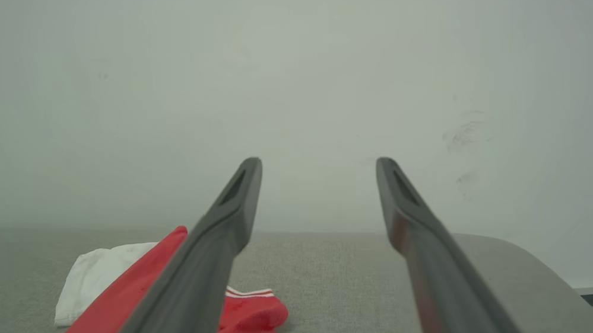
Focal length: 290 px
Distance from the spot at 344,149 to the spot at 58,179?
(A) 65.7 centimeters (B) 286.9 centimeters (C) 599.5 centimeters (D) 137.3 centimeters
A
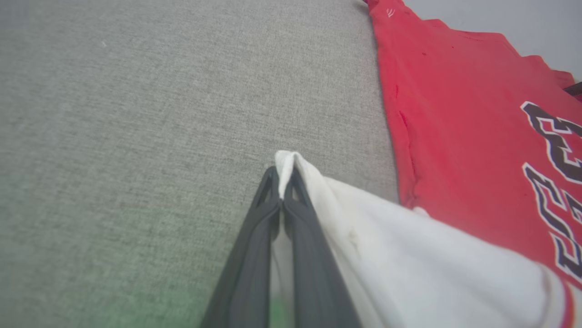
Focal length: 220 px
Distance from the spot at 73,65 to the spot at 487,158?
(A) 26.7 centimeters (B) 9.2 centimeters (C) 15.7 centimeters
A
